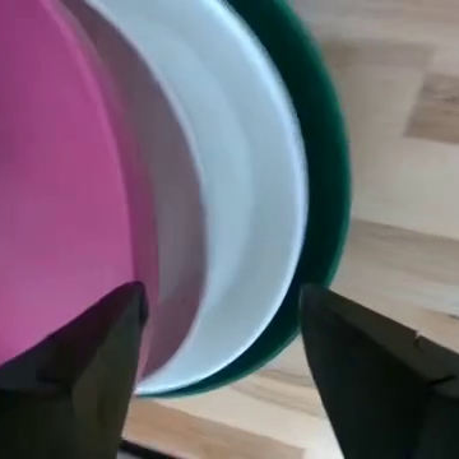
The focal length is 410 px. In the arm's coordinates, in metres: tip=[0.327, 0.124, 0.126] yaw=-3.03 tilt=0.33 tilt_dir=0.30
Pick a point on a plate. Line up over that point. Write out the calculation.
Plate: pixel (32, 204)
Where the gripper would land: (279, 174)
Error right in the picture ~ -0.113 m
Error up in the picture ~ -0.011 m
Picture right, in the arm's axes = (cos(yaw), sin(yaw)) = (cos(-3.03), sin(-3.03)) = (-0.994, -0.111)
Picture up, in the arm's axes = (-sin(yaw), cos(yaw)) = (0.111, -0.994)
Move = error right * picture right + error up * picture up = -0.113 * (-0.994, -0.111) + (-0.011) * (0.111, -0.994) = (0.111, 0.023) m
Goal = tip + move = (0.327, 0.124) + (0.111, 0.023) = (0.438, 0.147) m
Length of the move = sqrt(0.111**2 + 0.023**2) = 0.113 m
Lined up before moving (within 0.02 m)? 0.113 >= 0.02, so no
